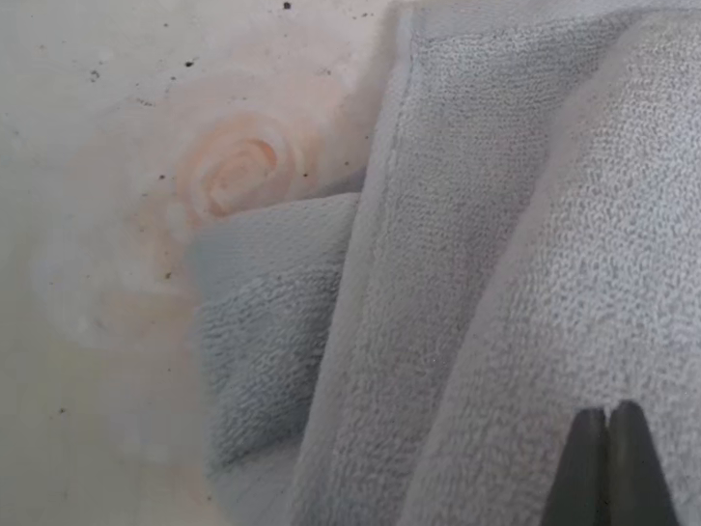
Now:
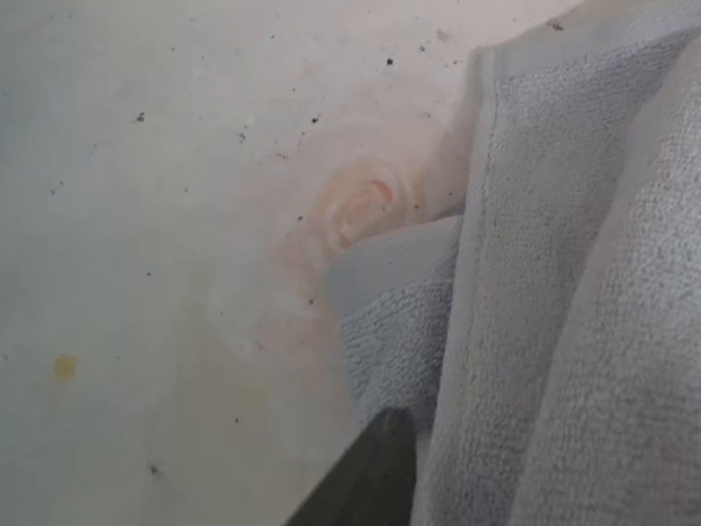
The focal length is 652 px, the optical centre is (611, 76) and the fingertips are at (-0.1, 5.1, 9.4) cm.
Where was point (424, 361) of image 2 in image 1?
[298, 360]
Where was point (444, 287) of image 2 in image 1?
[330, 275]
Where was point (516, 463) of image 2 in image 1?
[395, 493]
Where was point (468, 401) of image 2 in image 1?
[346, 414]
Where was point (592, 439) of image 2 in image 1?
[486, 484]
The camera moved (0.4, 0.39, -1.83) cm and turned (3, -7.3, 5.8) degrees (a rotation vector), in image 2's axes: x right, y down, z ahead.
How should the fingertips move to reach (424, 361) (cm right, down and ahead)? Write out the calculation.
In image 1: (298, 360)
Lens distortion: small
Corrected for the turn = (298, 360) rotated by (-3, 7.3, -5.8) degrees = (419, 412)
Parallax in y = 412 - 361 = 51 px
Pixels from centre = 412 - 76 = 336 px
Depth = (focal length * move down - pixels from centre * move ahead) / parallax = (652 * 0.39 - 336 * (-1.83)) / 51 = (254.28 - (-614.88)) / 51 = 869.16 / 51 = 17.0 cm
Right of the camera ~ -4.9 cm
Down from the camera ~ 7.0 cm
From the fingertips = (right, down, depth) - fingertips = (-4.9, 7.0, 17.0) - (-0.1, 5.1, 9.4) = (-4.8, 1.9, 7.6) cm
Between the fingers? no
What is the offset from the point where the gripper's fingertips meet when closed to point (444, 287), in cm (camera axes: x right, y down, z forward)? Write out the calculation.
In image 1: (330, 275)
Lens distortion: small
Corrected for the turn = (330, 275) rotated by (-3, 7.3, -5.8) degrees = (442, 326)
Parallax in y = 326 - 287 = 39 px
Pixels from centre = 326 - 76 = 250 px
Depth = (focal length * move down - pixels from centre * move ahead) / parallax = (652 * 0.39 - 250 * (-1.83)) / 39 = (254.28 - (-457.5)) / 39 = 711.78 / 39 = 18.3 cm
Right of the camera ~ -4.7 cm
Down from the camera ~ 5.5 cm
From the fingertips = (right, down, depth) - fingertips = (-4.7, 5.5, 18.3) - (-0.1, 5.1, 9.4) = (-4.6, 0.4, 8.9) cm
Between the fingers? no
